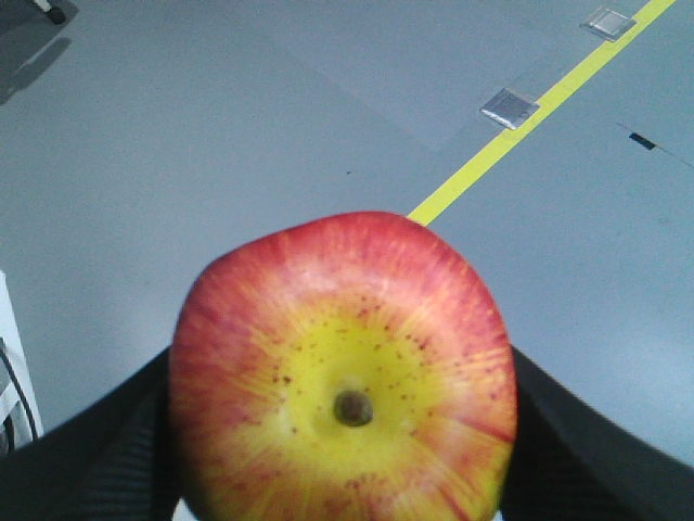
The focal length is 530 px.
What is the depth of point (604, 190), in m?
1.33
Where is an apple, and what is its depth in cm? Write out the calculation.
Location: (343, 377)
Opposite edges: (170, 366), (512, 366)
Apparent span = 512 - 170 = 342 px
Real span ≈ 6.1 cm
Distance = focal length × real span / apparent span = 530 × 6.1 / 342 = 9.5 cm
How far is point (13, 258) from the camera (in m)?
1.44
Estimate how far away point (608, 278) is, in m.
1.21
